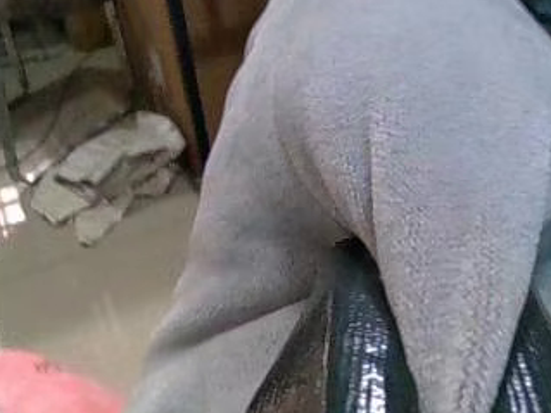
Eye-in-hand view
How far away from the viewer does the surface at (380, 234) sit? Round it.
About 0.07 m from the camera.
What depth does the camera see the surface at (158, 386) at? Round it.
0.14 m from the camera.
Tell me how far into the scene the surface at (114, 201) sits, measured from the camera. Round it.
About 1.36 m.
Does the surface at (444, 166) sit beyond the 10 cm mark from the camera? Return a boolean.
False
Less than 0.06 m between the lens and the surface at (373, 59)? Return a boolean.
False
